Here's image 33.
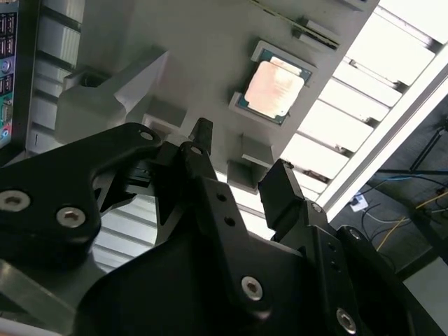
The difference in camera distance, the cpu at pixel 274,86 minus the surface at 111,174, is 152 millimeters.
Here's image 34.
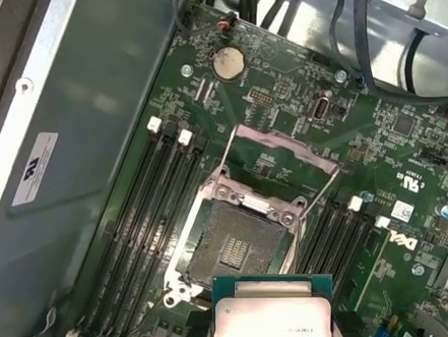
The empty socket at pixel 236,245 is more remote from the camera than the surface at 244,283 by 123 millimeters.
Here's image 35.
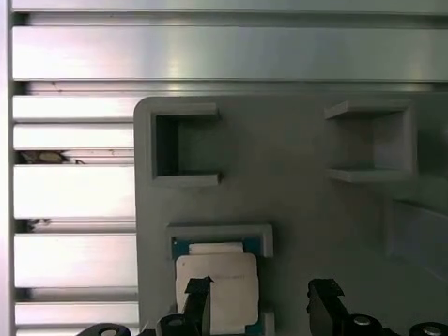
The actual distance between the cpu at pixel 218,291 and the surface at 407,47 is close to 176 millimeters.
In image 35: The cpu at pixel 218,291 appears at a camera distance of 197 millimeters.
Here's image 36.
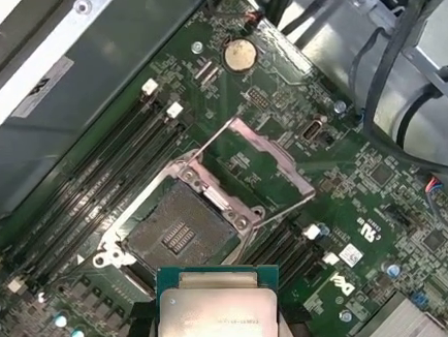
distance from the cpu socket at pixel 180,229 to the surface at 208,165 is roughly 46 millimeters
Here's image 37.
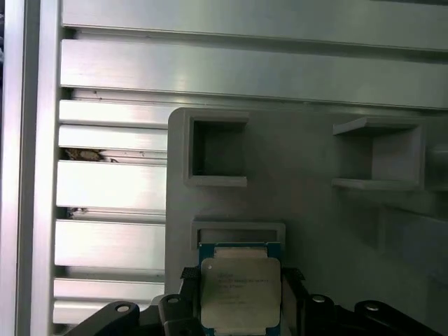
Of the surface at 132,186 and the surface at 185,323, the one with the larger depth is the surface at 132,186.
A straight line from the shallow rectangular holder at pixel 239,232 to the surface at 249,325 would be 50 millimeters long.
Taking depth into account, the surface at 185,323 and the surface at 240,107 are 135 millimeters apart.
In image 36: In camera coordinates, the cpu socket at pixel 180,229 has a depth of 270 millimeters.
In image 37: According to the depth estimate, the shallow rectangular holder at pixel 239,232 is 168 millimeters from the camera.
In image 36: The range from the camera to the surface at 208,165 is 271 millimeters.
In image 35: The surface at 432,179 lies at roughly 208 millimeters from the camera.
